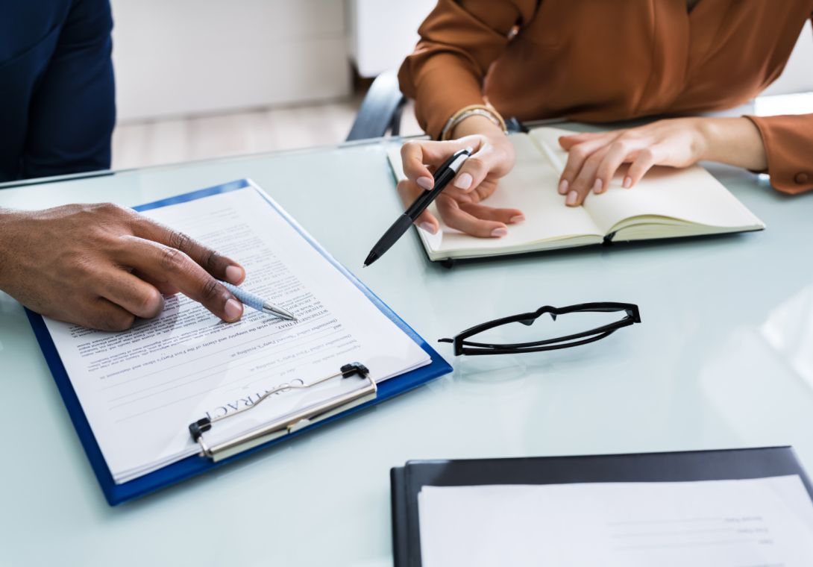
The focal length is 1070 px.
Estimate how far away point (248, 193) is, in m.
0.942
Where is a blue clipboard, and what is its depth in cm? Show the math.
Pixel: (201, 462)
Edges: (74, 426), (397, 315)
Apparent span = sqrt((397 - 74)^2 + (426 - 315)^2) = 342 px
Real span ≈ 22.1 cm
Distance from the camera = focal length * real span / apparent span = 1070 * 22.1 / 342 = 69.1 cm
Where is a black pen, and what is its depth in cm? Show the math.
Pixel: (418, 204)
Edges: (364, 266), (469, 148)
Apparent span = sqrt((469 - 364)^2 + (266 - 148)^2) = 158 px
Real span ≈ 12.4 cm
Distance from the camera = focal length * real span / apparent span = 1070 * 12.4 / 158 = 84.0 cm
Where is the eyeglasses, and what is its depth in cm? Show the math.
Pixel: (545, 342)
Edges: (438, 341), (638, 313)
Apparent span = sqrt((638 - 438)^2 + (341 - 313)^2) = 202 px
Real span ≈ 14.2 cm
Distance from the camera = focal length * real span / apparent span = 1070 * 14.2 / 202 = 75.2 cm
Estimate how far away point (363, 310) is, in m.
0.782
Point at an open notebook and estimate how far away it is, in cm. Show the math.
Pixel: (600, 212)
Edges: (431, 209), (743, 206)
Apparent span = sqrt((743 - 431)^2 + (209 - 206)^2) = 312 px
Real span ≈ 26.0 cm
Distance from the camera = focal length * real span / apparent span = 1070 * 26.0 / 312 = 89.2 cm
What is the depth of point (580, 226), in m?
0.875
